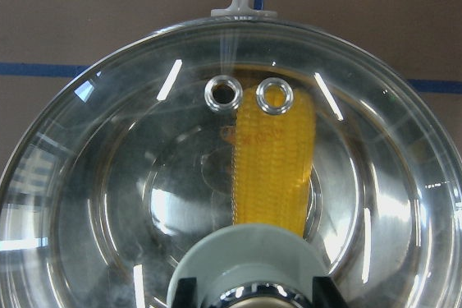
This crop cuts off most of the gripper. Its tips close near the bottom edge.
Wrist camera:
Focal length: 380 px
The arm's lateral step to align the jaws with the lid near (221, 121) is 16 mm to the left.
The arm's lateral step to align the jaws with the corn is 17 mm to the right.
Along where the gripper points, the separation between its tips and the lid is 117 mm.
